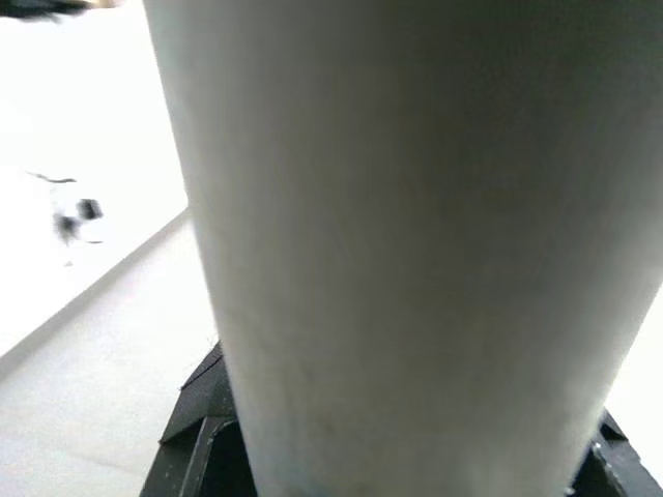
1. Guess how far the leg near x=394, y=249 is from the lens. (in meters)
approx. 0.048 meters
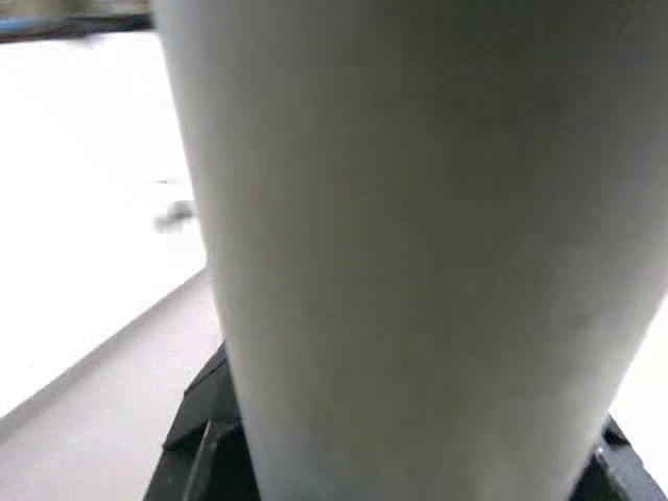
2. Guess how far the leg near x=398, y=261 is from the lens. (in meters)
approx. 0.052 meters
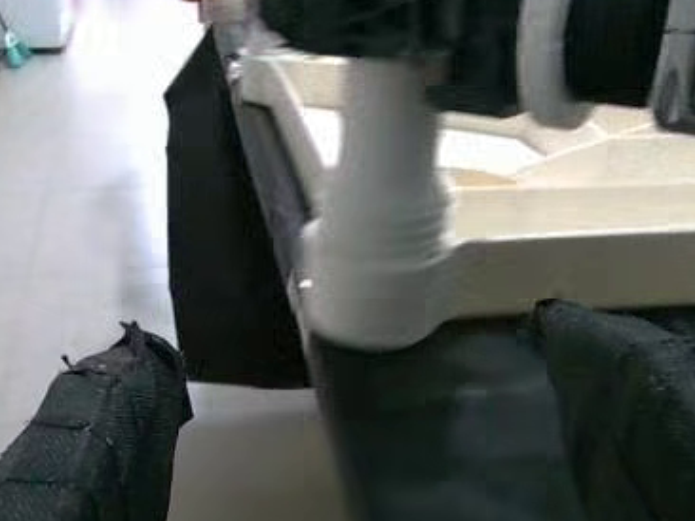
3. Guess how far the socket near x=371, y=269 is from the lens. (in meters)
approx. 0.277 meters
